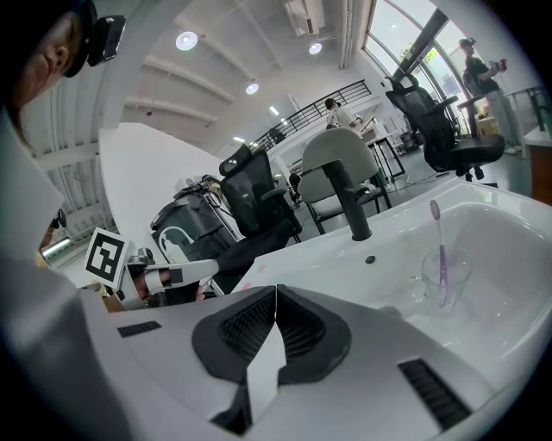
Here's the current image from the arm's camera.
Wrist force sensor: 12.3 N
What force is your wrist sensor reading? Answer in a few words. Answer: 12.3 N
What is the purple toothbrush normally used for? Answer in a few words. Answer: Brushing teeth
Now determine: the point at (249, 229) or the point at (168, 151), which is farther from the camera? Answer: the point at (168, 151)
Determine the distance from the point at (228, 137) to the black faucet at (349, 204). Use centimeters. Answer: 682.5 centimetres
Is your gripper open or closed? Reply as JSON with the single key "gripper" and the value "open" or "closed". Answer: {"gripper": "closed"}
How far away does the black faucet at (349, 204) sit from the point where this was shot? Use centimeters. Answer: 24.5 centimetres
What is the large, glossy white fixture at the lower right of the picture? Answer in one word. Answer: Sink
